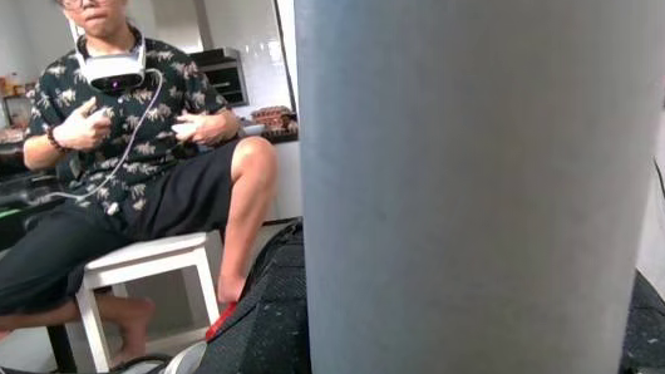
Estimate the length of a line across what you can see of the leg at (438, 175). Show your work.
True size ≈ 3.9 cm
Opposite edges: (303, 175), (649, 175)
Apparent size = 649 - 303 = 346 px
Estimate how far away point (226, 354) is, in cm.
6.4
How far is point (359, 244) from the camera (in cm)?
5.4
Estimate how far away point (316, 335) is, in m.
0.060
